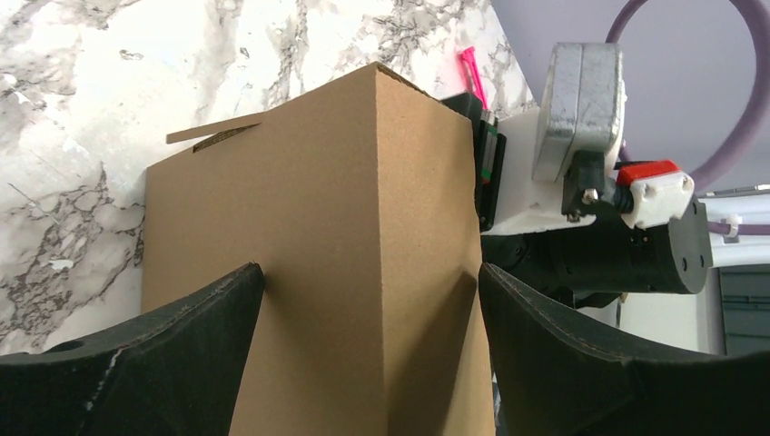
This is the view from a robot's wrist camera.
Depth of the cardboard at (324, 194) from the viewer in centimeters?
Maybe 13.3 cm.
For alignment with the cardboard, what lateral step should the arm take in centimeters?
From here, 1.4 cm to the left.
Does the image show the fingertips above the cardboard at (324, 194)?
No.
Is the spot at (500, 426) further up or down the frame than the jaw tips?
The spot at (500, 426) is further down in the frame.
